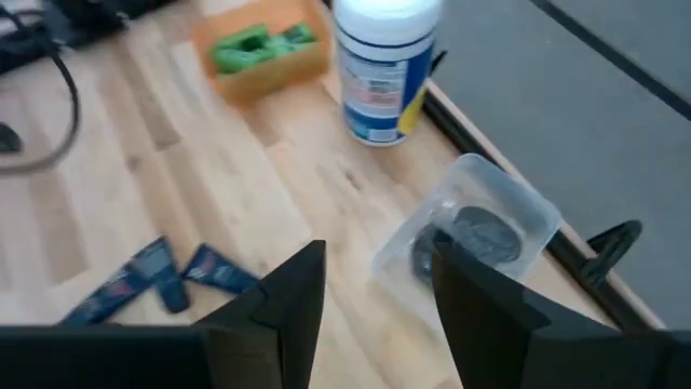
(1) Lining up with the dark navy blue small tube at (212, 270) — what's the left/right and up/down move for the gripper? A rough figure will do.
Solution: Left: 17 centimetres and down: 17 centimetres
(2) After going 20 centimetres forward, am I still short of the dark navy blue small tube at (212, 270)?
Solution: Yes
